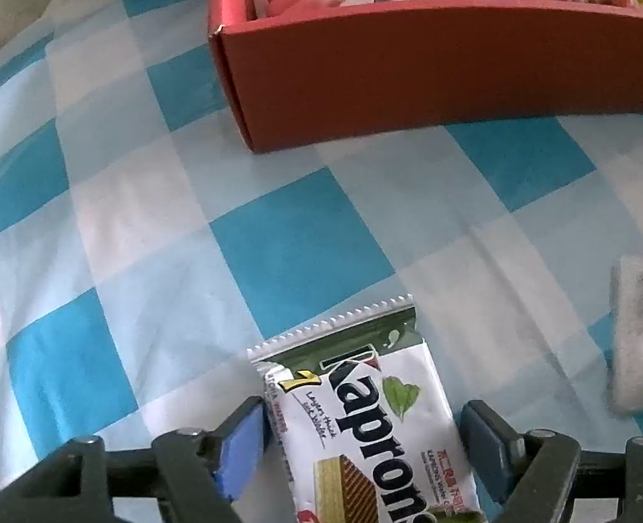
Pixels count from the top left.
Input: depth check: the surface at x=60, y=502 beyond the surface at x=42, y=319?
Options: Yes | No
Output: No
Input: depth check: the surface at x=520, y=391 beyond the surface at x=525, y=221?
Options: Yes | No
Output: No
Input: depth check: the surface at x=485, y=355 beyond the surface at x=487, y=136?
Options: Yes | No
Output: No
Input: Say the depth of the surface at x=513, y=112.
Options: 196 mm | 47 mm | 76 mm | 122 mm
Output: 196 mm
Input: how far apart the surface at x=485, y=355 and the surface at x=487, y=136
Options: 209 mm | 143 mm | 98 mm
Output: 98 mm
